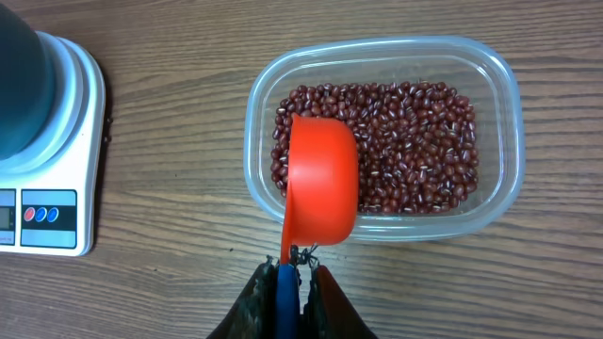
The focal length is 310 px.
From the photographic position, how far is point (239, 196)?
0.269 metres

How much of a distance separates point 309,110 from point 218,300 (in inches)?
6.95

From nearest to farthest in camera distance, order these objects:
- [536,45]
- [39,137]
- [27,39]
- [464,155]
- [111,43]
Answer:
1. [464,155]
2. [536,45]
3. [27,39]
4. [39,137]
5. [111,43]

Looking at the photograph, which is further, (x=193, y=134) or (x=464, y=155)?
(x=193, y=134)

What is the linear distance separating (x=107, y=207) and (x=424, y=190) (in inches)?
11.32

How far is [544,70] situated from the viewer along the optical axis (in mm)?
229

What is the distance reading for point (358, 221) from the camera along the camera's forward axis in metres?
0.177

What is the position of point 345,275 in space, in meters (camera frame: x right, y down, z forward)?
(0.036, 0.084, 0.239)

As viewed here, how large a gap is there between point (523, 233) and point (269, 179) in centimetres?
18.3

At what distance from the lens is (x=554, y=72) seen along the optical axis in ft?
0.743

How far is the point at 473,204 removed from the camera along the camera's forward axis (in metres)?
0.175

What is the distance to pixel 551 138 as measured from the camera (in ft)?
0.723

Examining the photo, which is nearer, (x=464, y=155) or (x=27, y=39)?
(x=464, y=155)

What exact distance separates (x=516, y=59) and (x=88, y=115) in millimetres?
376

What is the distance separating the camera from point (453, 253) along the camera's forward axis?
0.734 ft

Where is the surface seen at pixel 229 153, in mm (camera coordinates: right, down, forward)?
(-63, -13, 277)

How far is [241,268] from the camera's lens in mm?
258

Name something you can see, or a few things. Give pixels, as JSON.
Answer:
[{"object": "orange scoop", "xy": [321, 179]}]
